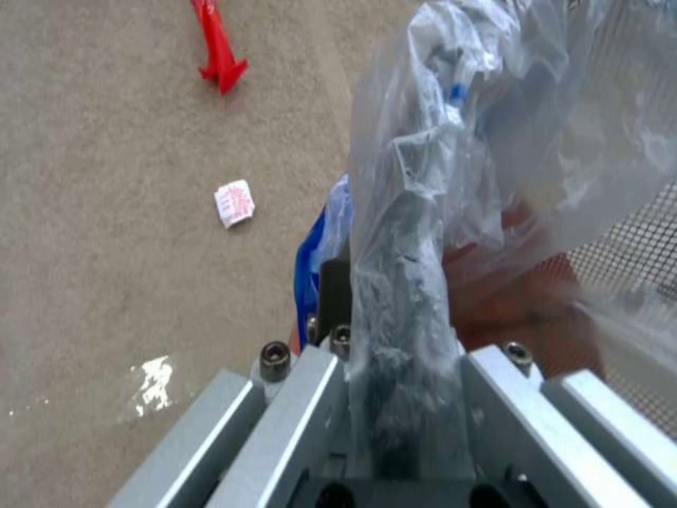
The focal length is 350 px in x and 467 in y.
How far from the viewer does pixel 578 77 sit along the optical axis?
14.3 cm

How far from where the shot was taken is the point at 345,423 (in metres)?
0.094

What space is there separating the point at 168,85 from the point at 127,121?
7.2 cm

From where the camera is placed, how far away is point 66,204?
417mm

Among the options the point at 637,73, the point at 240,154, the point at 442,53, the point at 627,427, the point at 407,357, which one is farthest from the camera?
the point at 240,154

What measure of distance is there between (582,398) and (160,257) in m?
0.445

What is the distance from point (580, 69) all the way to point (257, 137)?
439 mm

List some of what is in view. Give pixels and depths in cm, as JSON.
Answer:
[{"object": "small red-printed scrap", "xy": [233, 202], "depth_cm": 46.5}]

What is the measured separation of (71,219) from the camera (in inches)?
16.25

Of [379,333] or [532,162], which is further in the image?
[532,162]

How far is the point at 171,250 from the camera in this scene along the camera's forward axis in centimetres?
43.2

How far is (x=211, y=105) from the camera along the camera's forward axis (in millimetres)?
511

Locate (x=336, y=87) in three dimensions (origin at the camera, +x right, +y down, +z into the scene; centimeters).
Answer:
(-0.7, -21.0, 58.3)

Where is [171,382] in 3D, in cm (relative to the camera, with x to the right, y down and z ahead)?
(-18.9, 10.9, 38.6)

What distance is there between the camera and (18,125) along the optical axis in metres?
0.433

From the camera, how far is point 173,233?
0.438m

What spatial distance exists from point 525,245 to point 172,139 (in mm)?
461

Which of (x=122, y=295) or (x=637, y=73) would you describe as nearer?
(x=637, y=73)
